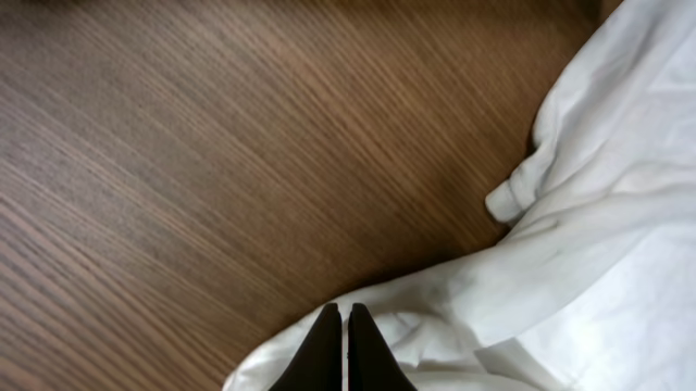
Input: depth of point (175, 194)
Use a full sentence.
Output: From the look of it, point (175, 194) is 16 cm from the camera.
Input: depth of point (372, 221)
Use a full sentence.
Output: From the look of it, point (372, 221) is 17 cm from the camera.
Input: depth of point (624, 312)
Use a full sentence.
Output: From the look of it, point (624, 312) is 19 cm from the camera.
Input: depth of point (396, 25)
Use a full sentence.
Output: From the look of it, point (396, 25) is 15 cm from the camera.
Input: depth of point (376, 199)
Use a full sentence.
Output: From the look of it, point (376, 199) is 17 cm from the camera.
